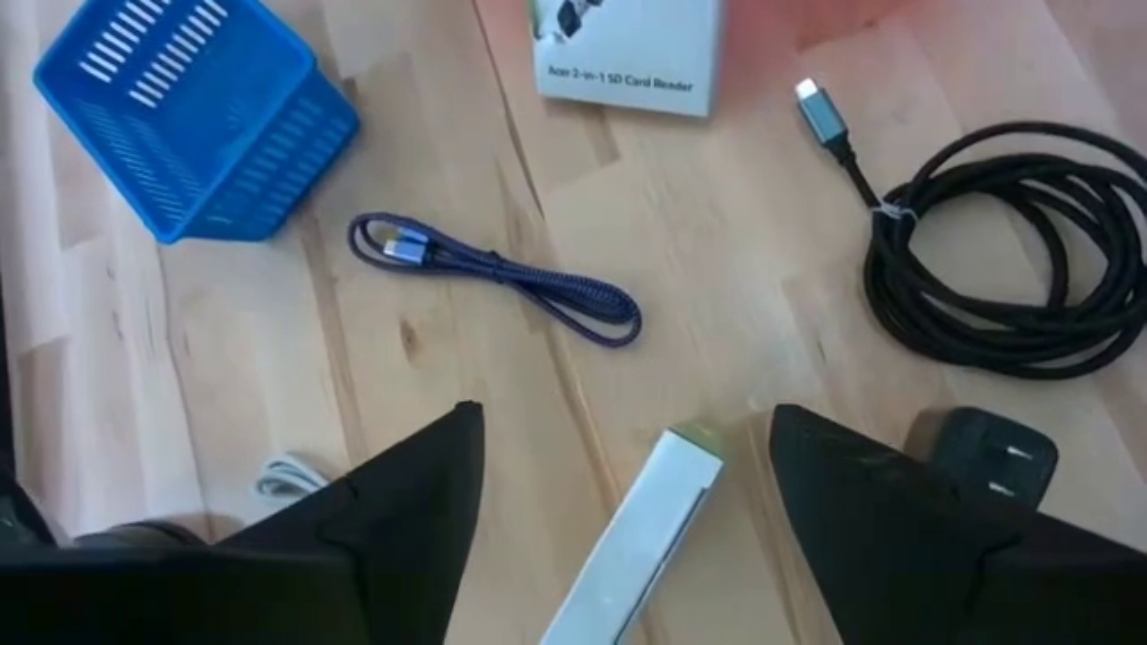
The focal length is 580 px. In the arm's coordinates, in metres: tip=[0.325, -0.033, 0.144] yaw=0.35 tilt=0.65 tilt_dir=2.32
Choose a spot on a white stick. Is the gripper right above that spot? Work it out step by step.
White stick: pixel (638, 534)
Going straight down, the gripper lands at: (653, 435)
Gap right in the picture ≈ -0.005 m
Gap up in the picture ≈ -0.023 m
Picture right, in the arm's axes = (cos(yaw), sin(yaw)) = (cos(0.35), sin(0.35)) = (0.939, 0.343)
Picture up, in the arm's axes = (-sin(yaw), cos(yaw)) = (-0.343, 0.939)
Move = gap right × picture right + gap up × picture up = -0.005 × (0.939, 0.343) + (-0.023) × (-0.343, 0.939) = (0.003, -0.023) m
New position = tip + move = (0.325, -0.033) + (0.003, -0.023) = (0.328, -0.056) m
Length of the move = √(0.003² + (-0.023)²) = 0.023 m
Lined up (within 0.02 m)? 0.023 ≥ 0.02, so no
